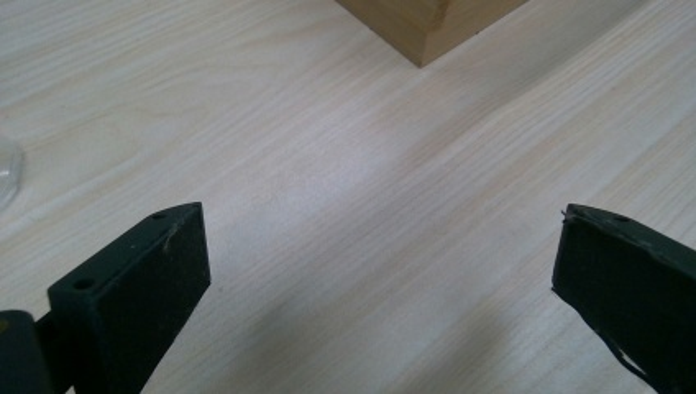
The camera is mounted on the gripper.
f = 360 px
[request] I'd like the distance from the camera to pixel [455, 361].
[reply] 10.6 centimetres.
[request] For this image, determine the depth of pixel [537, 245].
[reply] 12.2 centimetres.
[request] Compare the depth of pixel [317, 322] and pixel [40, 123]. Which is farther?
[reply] Pixel [40, 123].
